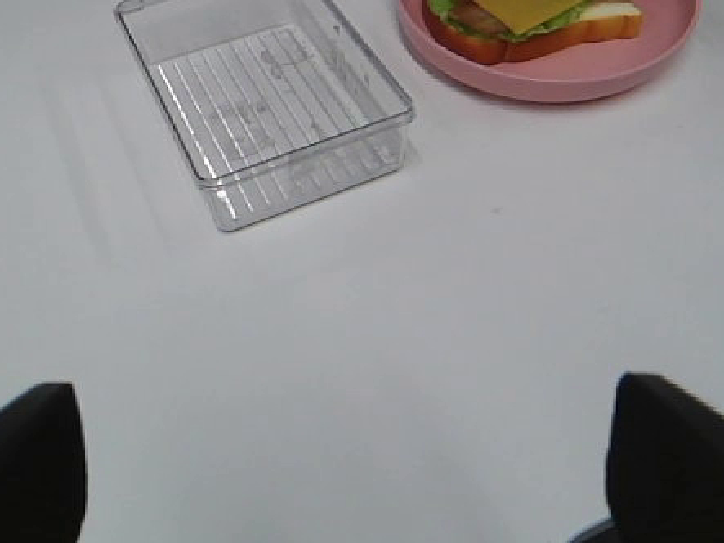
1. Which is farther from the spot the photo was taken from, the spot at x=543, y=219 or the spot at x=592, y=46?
spot at x=592, y=46
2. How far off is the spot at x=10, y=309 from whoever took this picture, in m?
0.440
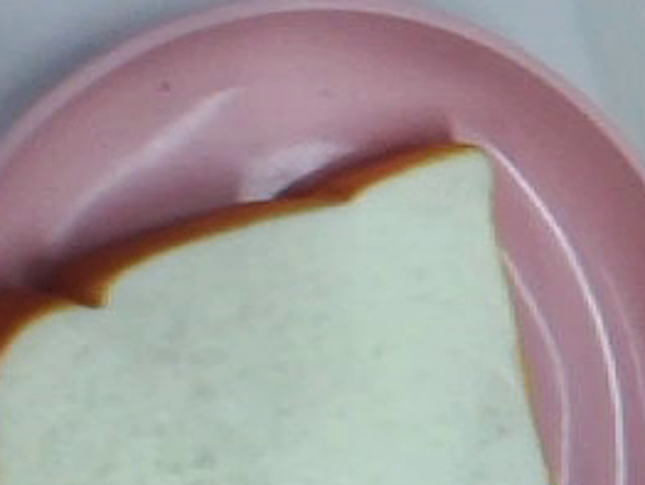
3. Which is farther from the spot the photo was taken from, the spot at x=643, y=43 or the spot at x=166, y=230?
spot at x=643, y=43
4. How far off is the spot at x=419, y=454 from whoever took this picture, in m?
0.267
